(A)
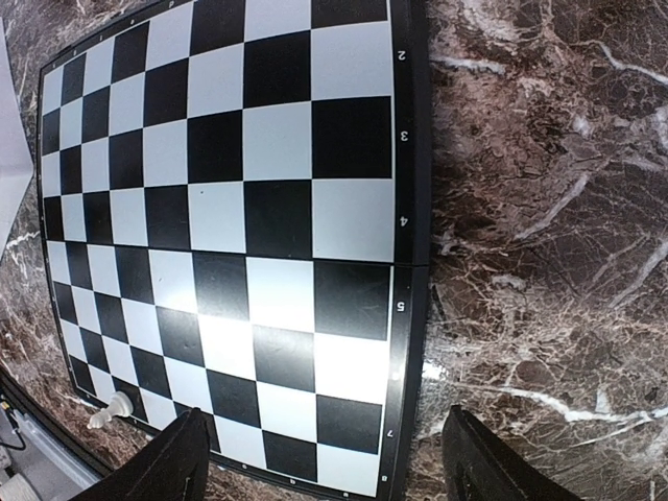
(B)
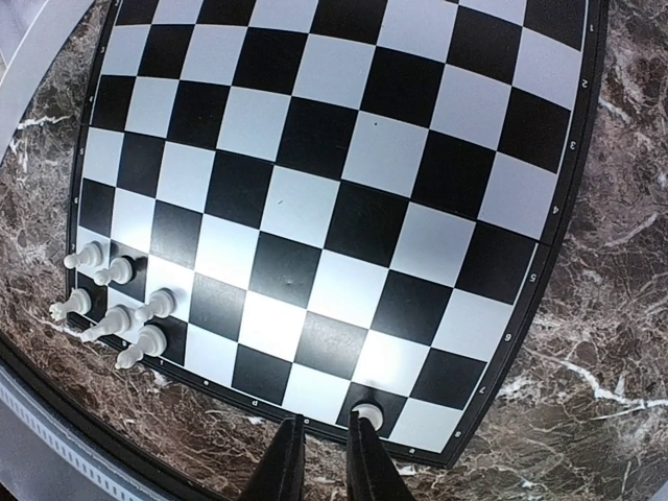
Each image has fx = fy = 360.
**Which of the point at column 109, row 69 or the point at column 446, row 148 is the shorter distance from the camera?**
The point at column 446, row 148.

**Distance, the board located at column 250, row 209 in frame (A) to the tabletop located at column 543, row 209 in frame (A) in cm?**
Looks like 12.2 centimetres.

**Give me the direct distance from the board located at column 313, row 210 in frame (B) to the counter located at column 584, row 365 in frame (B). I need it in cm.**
Roughly 18.1 centimetres.

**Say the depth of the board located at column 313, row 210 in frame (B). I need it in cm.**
I'd say 16.1 centimetres.

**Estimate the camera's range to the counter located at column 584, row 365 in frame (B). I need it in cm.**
That's 16.5 centimetres.

